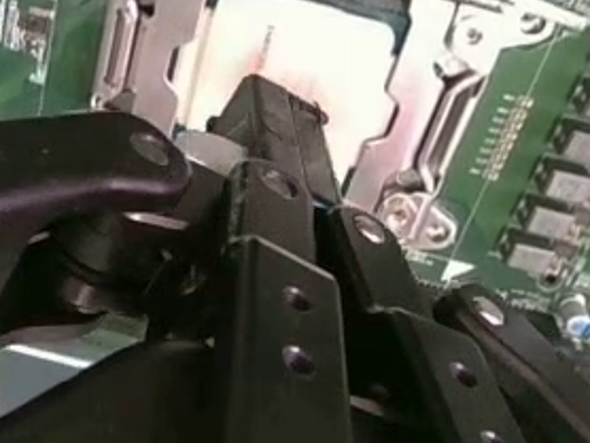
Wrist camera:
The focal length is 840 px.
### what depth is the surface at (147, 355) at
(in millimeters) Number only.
86

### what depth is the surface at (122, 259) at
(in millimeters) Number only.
111

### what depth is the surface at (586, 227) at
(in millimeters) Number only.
213

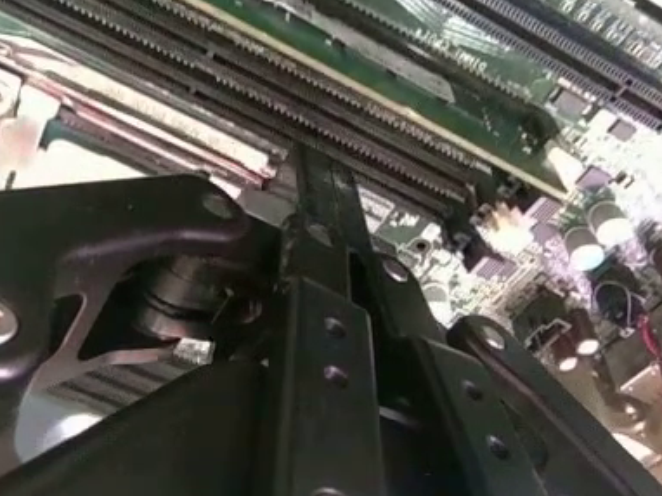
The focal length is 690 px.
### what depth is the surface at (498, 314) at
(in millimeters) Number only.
206

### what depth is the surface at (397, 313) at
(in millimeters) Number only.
114

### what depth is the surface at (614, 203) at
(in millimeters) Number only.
178

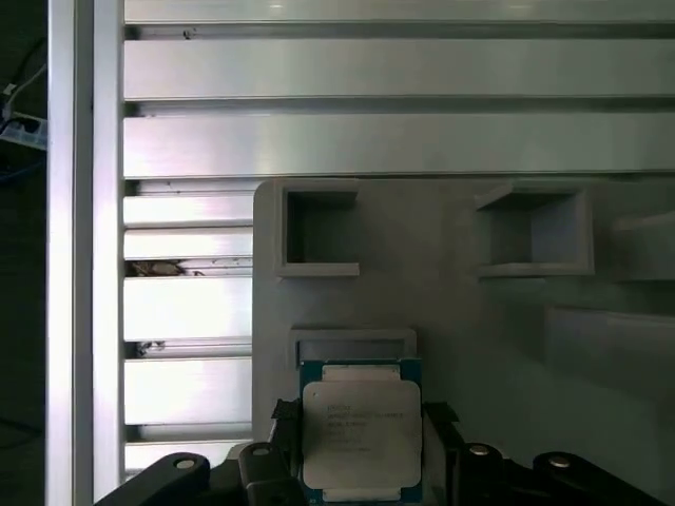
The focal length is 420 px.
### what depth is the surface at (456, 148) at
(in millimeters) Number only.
211

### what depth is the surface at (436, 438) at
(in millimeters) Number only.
125

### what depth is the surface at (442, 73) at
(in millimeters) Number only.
213

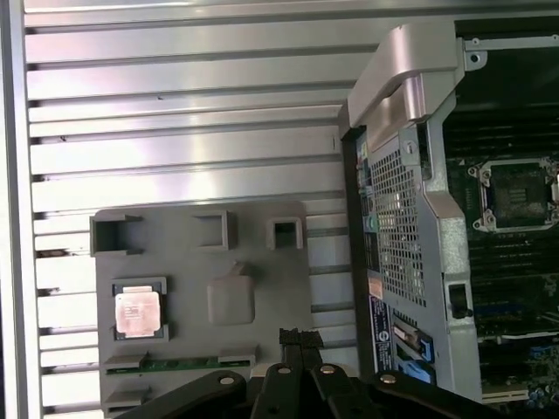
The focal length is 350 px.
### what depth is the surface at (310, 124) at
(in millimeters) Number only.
374

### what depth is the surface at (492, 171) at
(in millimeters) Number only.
357

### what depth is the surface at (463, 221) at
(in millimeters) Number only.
201

